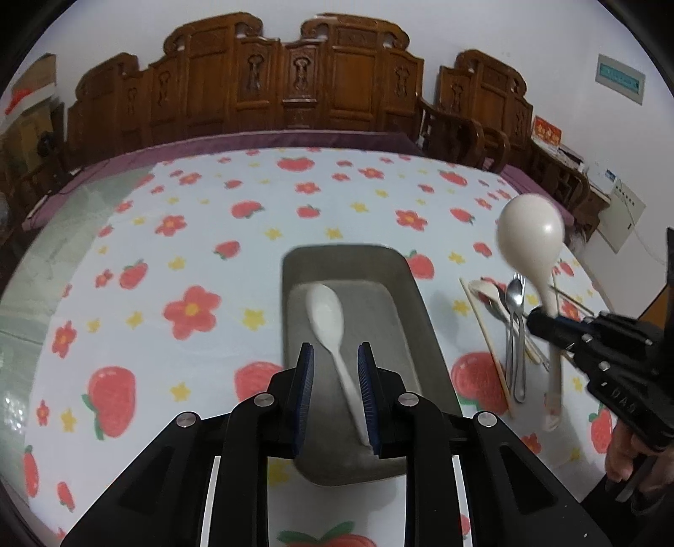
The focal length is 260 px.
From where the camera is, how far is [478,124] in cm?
63.6

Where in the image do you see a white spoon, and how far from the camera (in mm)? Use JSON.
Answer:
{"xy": [327, 320], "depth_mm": 243}

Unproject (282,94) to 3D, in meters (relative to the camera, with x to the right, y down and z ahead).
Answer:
(-0.251, -0.892, 0.941)

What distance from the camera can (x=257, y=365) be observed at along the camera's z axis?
22.0 cm

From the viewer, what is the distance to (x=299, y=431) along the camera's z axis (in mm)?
72

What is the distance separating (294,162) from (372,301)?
389mm

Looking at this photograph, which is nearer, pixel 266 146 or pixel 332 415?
pixel 332 415

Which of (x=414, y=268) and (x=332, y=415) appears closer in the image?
(x=332, y=415)

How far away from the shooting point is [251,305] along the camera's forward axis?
0.263 meters

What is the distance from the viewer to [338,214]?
1.267 feet

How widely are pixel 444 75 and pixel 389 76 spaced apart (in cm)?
31.6

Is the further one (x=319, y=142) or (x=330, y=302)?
(x=319, y=142)

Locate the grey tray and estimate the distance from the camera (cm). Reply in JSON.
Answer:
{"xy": [415, 295], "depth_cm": 23.1}

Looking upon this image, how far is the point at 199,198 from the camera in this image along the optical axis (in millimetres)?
395

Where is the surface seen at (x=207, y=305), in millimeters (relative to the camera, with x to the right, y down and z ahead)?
(-140, 21, 256)

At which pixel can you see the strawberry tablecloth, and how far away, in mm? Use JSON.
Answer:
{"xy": [169, 236], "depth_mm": 325}

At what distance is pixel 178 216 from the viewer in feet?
1.175

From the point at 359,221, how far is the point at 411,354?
0.713 feet

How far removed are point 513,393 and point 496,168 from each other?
0.837 metres

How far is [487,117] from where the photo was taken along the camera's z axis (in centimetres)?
105.5
